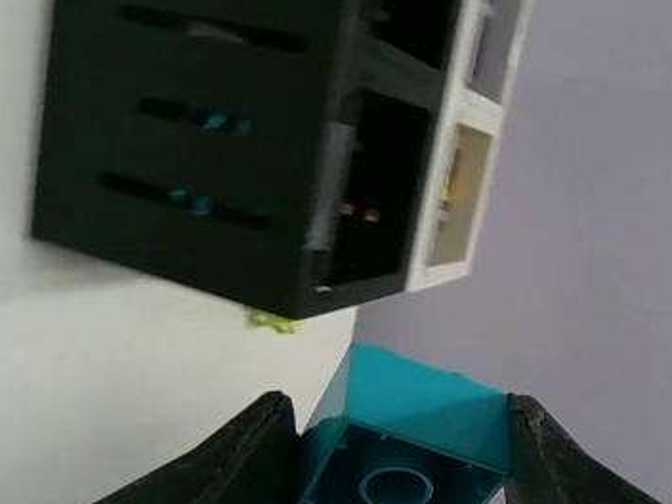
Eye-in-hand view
Prompt: how far is point column 384, row 357 from point column 671, row 193 in real life
(1) 9 cm
(2) 53 cm
(3) 17 cm
(4) 29 cm
Response: 2

Prompt: Work out whether point column 671, row 193 or point column 384, row 357 is the more distant one.
(1) point column 671, row 193
(2) point column 384, row 357
Response: 1

Prompt: Q: distance between point column 62, row 92 and point column 201, row 449?
(1) 36 cm
(2) 24 cm
Response: 2

Prompt: Which is the far one, point column 98, row 357 or point column 73, row 224?
(1) point column 98, row 357
(2) point column 73, row 224
Response: 1

Prompt: Which is the more faraway one, point column 598, row 447 or point column 201, row 449?
(1) point column 598, row 447
(2) point column 201, row 449
Response: 1

